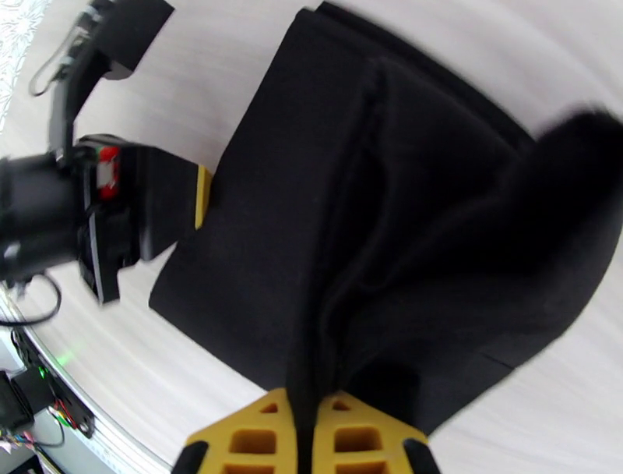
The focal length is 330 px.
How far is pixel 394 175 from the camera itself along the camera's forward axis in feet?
0.545

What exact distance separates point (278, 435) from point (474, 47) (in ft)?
0.701

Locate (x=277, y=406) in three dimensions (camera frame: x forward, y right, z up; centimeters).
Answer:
(7.7, -0.8, -4.3)

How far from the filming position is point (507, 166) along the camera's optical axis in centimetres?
15.3

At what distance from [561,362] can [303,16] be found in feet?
0.970

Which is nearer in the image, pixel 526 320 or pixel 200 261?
pixel 526 320

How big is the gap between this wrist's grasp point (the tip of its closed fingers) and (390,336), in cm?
9.8

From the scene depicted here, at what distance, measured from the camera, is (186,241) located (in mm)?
210

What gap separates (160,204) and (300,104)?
97mm

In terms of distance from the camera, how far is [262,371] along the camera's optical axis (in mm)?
214

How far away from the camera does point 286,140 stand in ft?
0.612

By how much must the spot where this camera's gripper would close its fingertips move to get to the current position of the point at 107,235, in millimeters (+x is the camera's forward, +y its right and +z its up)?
(23, -82, 51)

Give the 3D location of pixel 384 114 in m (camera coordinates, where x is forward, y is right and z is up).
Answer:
(0.165, 0.041, 0.068)

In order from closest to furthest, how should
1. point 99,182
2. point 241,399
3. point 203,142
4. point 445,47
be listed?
point 99,182 → point 445,47 → point 203,142 → point 241,399

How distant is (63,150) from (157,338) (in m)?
0.180

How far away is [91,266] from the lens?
4.55 inches

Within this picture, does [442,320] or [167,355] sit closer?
[442,320]

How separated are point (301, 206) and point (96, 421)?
0.385 meters

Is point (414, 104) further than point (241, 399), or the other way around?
point (241, 399)

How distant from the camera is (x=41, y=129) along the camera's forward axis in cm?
24.6

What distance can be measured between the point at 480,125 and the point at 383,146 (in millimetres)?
57

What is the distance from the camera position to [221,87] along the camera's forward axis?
0.634 feet

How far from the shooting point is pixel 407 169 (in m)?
0.165

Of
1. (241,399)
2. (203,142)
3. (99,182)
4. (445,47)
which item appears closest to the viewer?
(99,182)

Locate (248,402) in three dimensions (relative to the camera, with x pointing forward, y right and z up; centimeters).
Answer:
(22.8, -4.6, -12.5)

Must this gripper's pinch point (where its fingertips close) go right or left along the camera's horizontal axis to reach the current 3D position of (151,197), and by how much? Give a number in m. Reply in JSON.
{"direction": "left", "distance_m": 0.079}

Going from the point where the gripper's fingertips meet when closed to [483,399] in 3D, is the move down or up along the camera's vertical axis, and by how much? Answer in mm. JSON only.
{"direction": "down", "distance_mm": 63}
